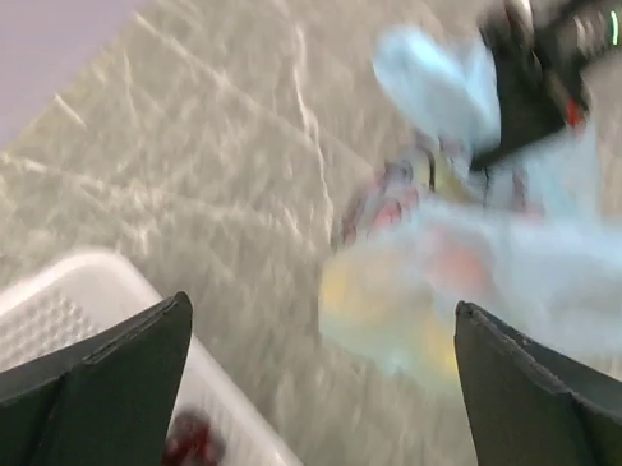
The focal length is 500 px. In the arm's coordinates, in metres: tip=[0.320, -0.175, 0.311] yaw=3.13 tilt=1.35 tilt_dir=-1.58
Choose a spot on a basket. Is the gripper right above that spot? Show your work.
Basket: at (50, 326)
Spot straight below the gripper: (330, 434)
Error right in the picture: about -0.215 m
Error up in the picture: about 0.065 m
Picture right, in the arm's axes = (cos(yaw), sin(yaw)) = (cos(3.13), sin(3.13)) = (-1.000, 0.012)
Picture up, in the arm's axes = (-sin(yaw), cos(yaw)) = (-0.012, -1.000)
Move = error right * picture right + error up * picture up = -0.215 * (-1.000, 0.012) + 0.065 * (-0.012, -1.000) = (0.214, -0.068) m
Goal = tip + move = (0.320, -0.175) + (0.214, -0.068) = (0.534, -0.243) m
Length of the move = sqrt(0.214^2 + (-0.068)^2) = 0.225 m
Lined up (within 0.02 m)? 0.225 >= 0.02, so no
